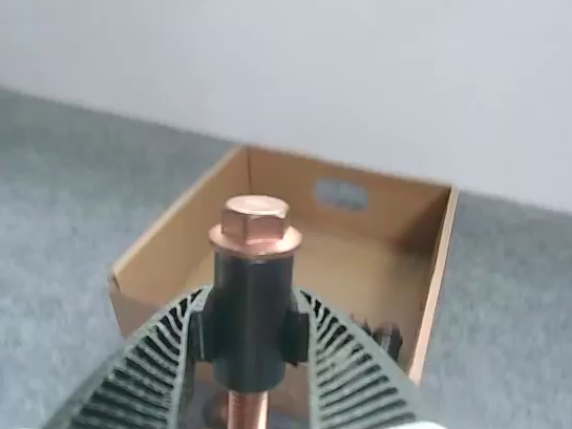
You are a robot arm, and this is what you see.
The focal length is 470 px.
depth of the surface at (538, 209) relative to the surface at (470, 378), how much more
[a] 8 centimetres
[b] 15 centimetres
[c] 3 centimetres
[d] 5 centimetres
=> [b] 15 centimetres
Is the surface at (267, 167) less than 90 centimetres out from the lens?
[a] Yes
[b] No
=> [a] Yes
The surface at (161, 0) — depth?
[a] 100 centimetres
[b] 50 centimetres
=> [b] 50 centimetres
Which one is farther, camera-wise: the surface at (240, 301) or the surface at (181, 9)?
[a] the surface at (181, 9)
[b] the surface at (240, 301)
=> [a] the surface at (181, 9)
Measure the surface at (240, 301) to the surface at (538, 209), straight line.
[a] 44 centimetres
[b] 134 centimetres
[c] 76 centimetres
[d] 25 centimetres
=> [a] 44 centimetres
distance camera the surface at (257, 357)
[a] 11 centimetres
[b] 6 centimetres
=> [a] 11 centimetres
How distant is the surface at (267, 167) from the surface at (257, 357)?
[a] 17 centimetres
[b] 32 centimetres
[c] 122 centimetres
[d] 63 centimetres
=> [b] 32 centimetres
